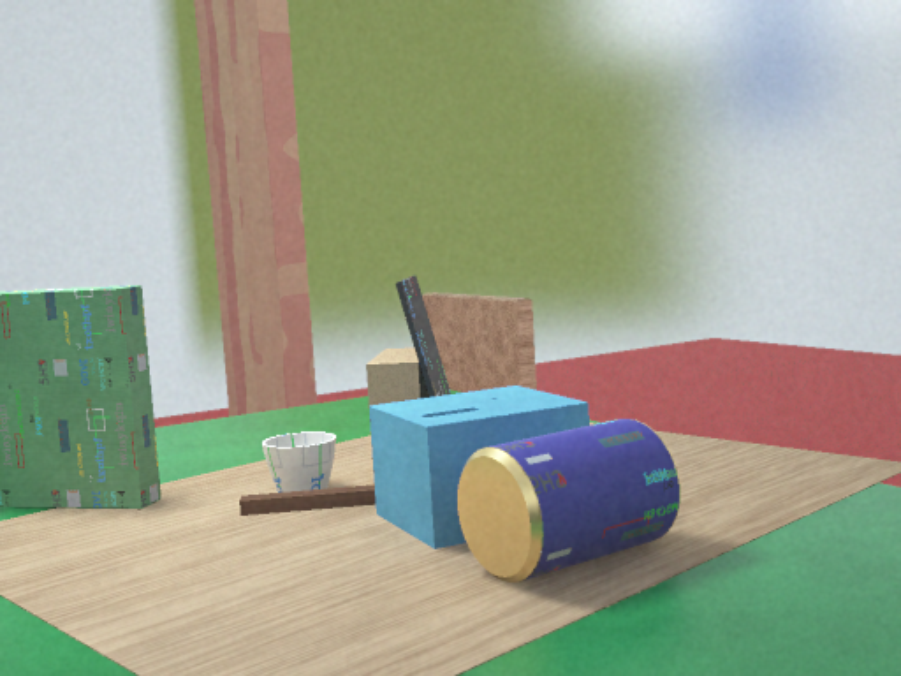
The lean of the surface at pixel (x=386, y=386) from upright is 0°.
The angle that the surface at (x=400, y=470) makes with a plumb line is 0°.
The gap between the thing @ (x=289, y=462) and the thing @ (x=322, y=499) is 1.4cm.
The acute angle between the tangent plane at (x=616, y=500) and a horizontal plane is 84°.
